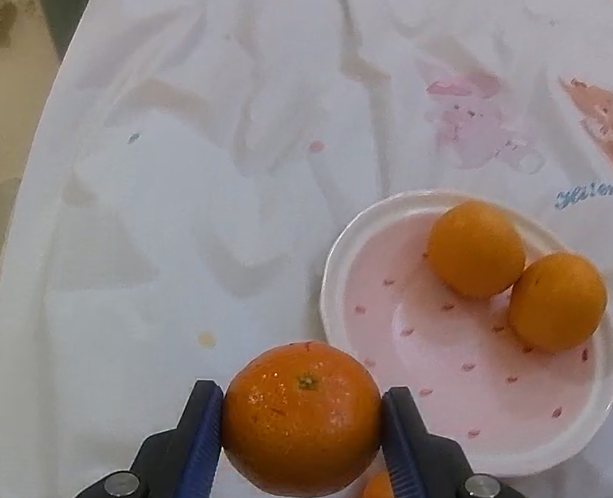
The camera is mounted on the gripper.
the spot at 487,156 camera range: 365 millimeters
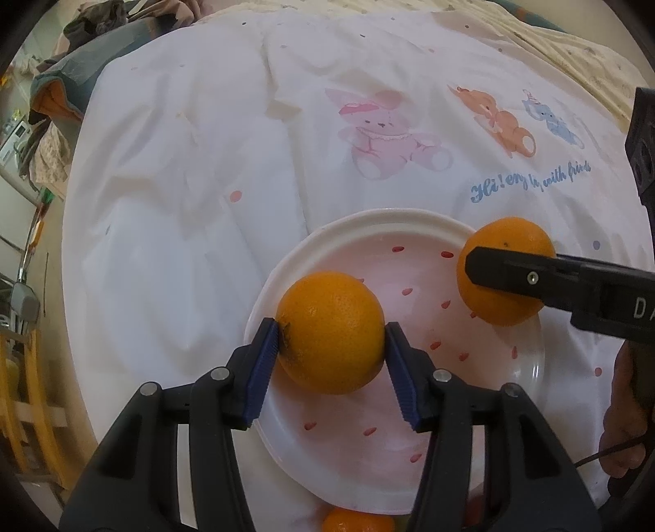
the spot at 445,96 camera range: 232 millimeters
